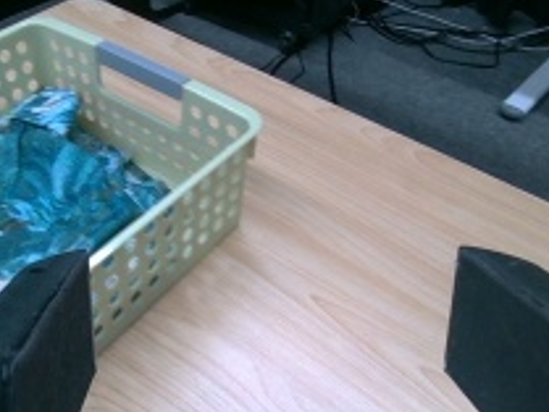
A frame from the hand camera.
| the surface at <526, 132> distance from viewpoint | 64.4 inches. |
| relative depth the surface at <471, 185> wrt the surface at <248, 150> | 4.0 inches. |
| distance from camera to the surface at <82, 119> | 17.2 inches. |
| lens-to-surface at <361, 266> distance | 14.8 inches. |
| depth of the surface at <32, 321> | 2.8 inches. |
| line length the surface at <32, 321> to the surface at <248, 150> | 10.8 inches. |
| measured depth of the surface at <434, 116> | 65.1 inches. |
